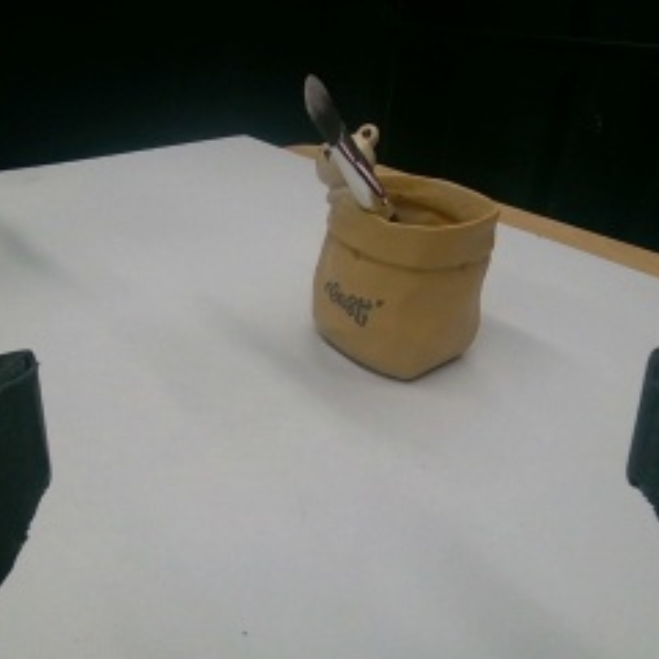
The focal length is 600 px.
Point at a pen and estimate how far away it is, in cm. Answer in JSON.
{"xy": [341, 155], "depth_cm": 24.4}
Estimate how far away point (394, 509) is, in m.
0.22
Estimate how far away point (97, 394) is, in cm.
27.2
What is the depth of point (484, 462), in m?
0.24
